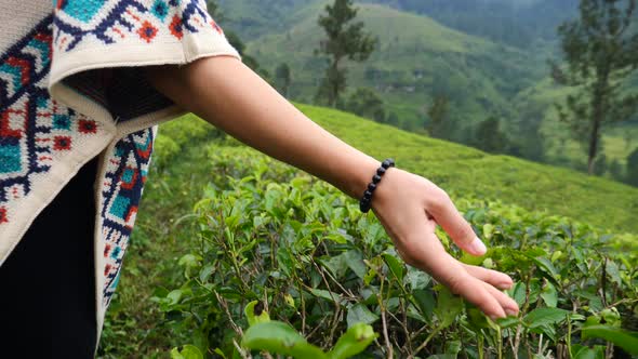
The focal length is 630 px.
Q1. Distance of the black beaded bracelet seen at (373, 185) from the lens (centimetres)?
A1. It's 65.4 cm away.

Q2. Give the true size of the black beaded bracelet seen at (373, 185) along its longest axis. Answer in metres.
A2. It's about 0.063 m long.

